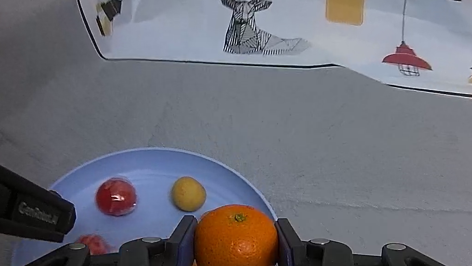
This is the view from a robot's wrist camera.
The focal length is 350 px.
the yellow-green fruit at (x=187, y=194) width (real) (inches): 1.1
depth to the red fruit at (x=115, y=194) (inches): 9.9
nearer of the blue plate and the orange at (x=235, y=239): orange
